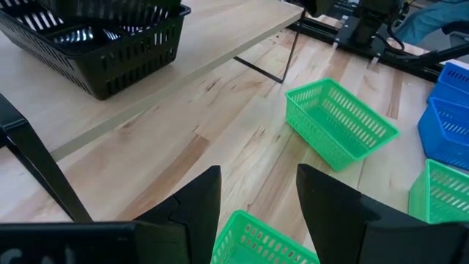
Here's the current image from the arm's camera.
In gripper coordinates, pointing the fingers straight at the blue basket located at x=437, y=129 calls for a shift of 0.325 meters right and 0.071 meters down.
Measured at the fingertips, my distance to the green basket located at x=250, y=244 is 0.188 meters.
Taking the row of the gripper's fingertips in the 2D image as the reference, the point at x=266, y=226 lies below it.
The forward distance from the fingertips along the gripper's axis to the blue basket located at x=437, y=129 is 0.278 meters.
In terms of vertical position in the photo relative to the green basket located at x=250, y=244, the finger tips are further up.
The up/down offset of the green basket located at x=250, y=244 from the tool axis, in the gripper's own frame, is 0.152 meters down.
